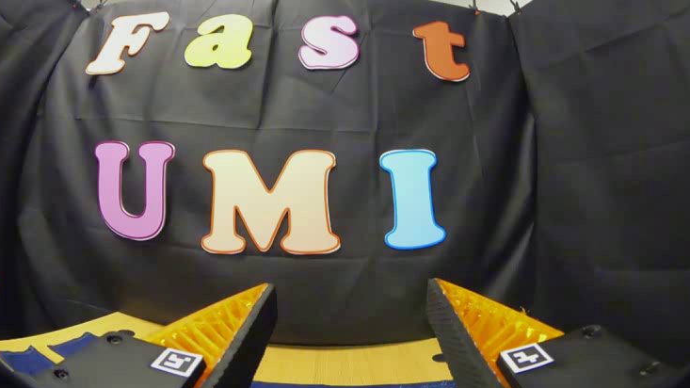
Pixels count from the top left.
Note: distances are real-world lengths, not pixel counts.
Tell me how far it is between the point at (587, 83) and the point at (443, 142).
~0.517 m
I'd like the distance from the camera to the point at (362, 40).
~0.779 m
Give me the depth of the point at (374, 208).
~0.770 m
